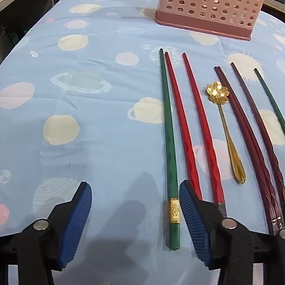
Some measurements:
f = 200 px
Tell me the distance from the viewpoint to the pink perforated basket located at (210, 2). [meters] 0.262m
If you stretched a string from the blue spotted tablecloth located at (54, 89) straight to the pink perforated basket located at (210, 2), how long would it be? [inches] 10.8in
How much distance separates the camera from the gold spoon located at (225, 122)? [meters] 0.203m
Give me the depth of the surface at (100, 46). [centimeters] 25.6cm
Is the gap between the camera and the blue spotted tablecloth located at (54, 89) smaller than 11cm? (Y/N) N
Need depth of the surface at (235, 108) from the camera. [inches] 8.3in
